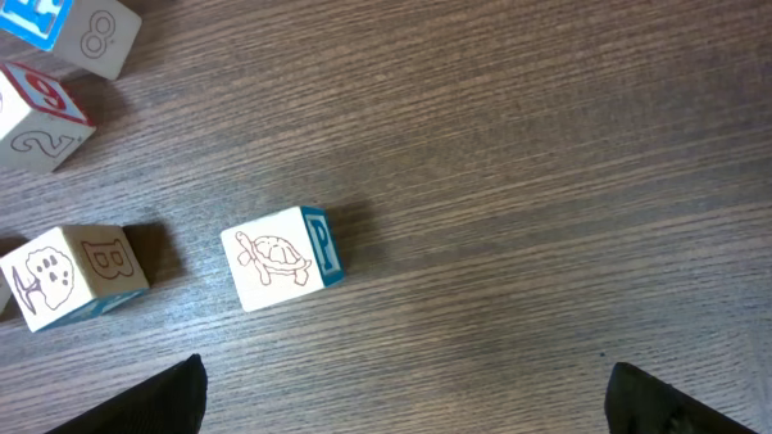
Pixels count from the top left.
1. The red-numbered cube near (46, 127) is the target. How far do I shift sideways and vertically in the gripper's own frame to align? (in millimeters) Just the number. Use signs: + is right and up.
(-143, 40)
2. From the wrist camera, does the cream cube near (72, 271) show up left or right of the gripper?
left
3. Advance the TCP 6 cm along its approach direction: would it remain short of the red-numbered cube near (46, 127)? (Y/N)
Y
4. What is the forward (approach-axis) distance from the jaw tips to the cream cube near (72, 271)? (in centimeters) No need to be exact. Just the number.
6
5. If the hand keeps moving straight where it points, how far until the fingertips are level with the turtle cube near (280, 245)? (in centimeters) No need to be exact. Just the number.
5
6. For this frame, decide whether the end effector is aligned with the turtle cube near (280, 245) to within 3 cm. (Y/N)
N
